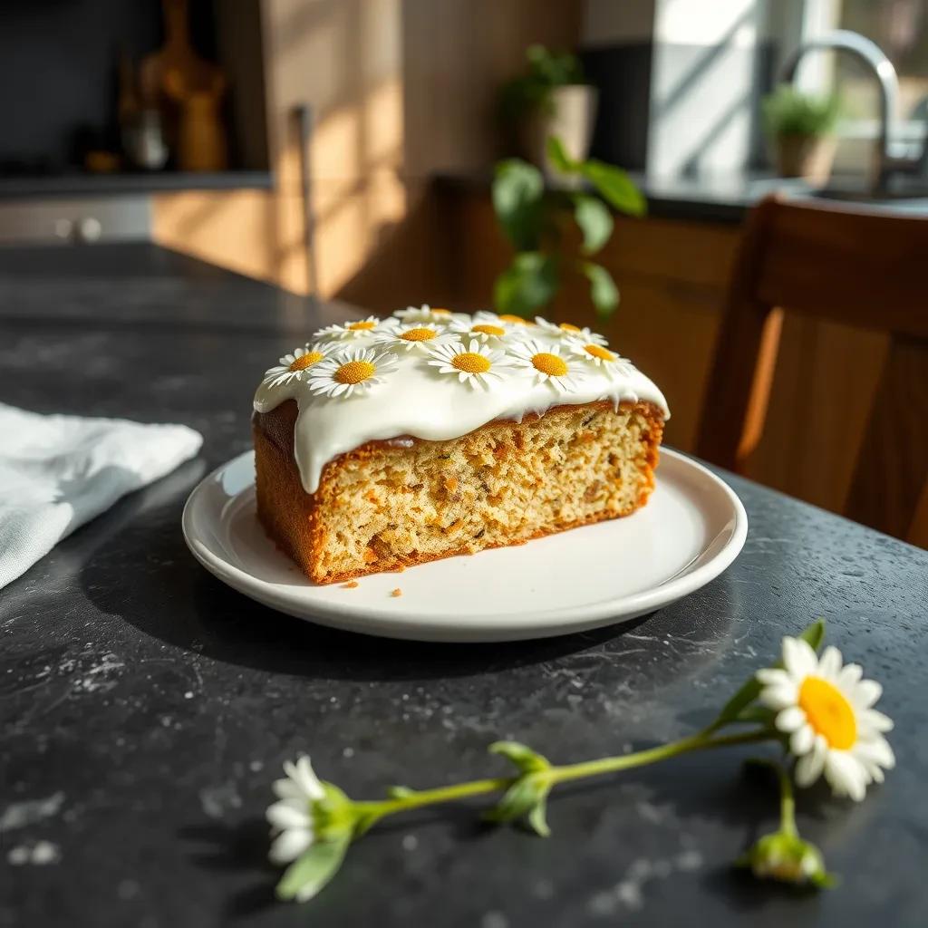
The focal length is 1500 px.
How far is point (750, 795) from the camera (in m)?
0.451
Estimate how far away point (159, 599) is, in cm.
56.4
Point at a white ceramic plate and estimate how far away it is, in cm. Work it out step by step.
Pixel: (489, 578)
Endpoints: (210, 569), (735, 555)
Size in pixels = sqrt((735 - 210)**2 + (569 - 555)**2) = 525 px
True size ~ 19.8 cm
Distance from the camera = focal length * true size / size in pixels = 1500 * 19.8 / 525 = 56.6 cm
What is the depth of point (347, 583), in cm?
56.1
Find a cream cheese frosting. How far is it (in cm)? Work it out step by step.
Pixel: (438, 379)
Endpoints: (255, 398), (630, 362)
Size in pixels = sqrt((630 - 255)**2 + (398 - 362)**2) = 377 px
True size ~ 14.6 cm
Distance from the camera = focal length * true size / size in pixels = 1500 * 14.6 / 377 = 58.1 cm
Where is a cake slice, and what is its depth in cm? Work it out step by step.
Pixel: (446, 440)
Endpoints: (256, 463), (665, 413)
Size in pixels = sqrt((665 - 256)**2 + (463 - 413)**2) = 412 px
True size ~ 16.0 cm
Distance from the camera = focal length * true size / size in pixels = 1500 * 16.0 / 412 = 58.3 cm
